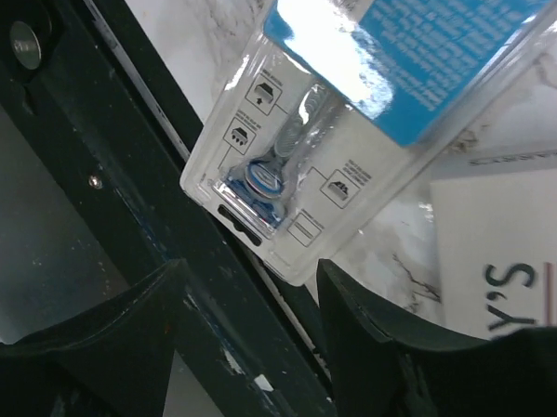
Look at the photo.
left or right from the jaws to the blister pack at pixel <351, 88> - right
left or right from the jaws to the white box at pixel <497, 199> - right
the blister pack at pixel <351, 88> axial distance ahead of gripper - 5 cm
